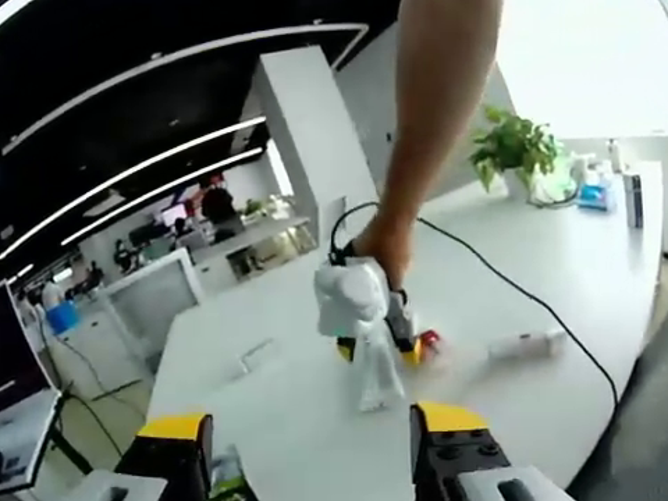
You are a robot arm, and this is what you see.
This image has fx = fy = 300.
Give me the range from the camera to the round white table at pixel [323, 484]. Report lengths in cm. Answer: About 23.6 centimeters.
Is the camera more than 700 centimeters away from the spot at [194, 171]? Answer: No.
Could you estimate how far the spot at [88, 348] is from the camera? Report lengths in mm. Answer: About 1875 millimeters.
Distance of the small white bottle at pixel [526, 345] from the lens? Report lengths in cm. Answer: About 29.7 centimeters.
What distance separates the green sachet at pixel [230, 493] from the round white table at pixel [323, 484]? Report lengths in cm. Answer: About 11.5 centimeters.
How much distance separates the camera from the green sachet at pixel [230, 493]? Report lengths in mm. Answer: About 238 millimeters.
